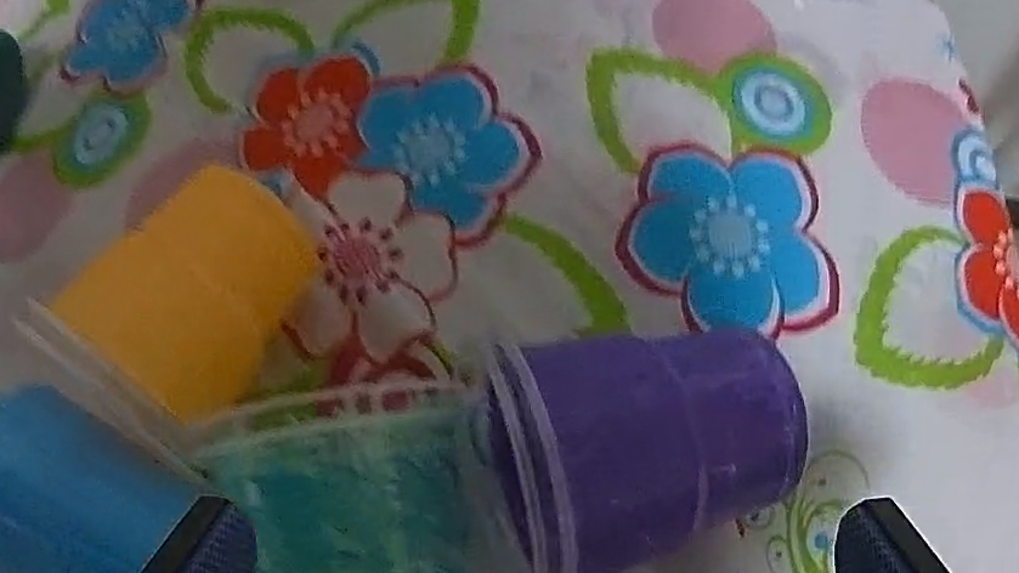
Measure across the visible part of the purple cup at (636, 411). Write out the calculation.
Actual size ≈ 5.5 cm
Edge pixels: (605, 335), (689, 540)
Size in pixels = √((689 - 605)² + (540 - 335)²) = 222 px
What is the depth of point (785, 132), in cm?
27.6
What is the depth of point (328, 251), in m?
0.255
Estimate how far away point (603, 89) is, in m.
0.282
